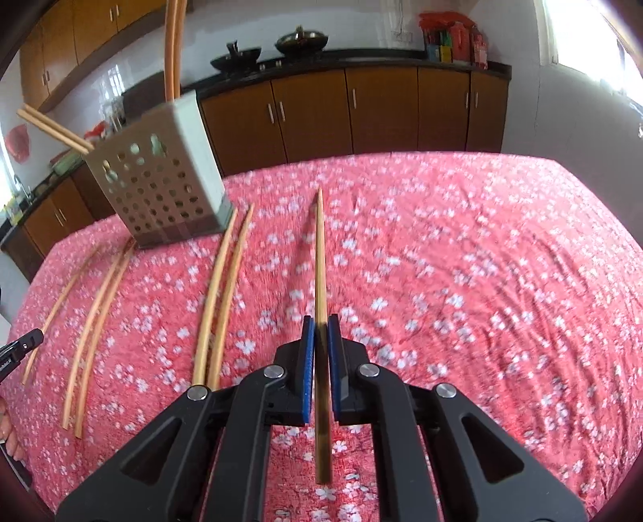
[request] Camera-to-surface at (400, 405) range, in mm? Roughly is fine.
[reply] 60 mm.
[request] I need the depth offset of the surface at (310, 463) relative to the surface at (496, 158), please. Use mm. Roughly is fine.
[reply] -225 mm.
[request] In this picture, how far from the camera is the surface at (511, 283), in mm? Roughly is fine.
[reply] 156 mm.
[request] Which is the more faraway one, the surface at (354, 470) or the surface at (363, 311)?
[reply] The surface at (363, 311).
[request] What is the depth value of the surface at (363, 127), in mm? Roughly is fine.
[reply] 1236 mm.
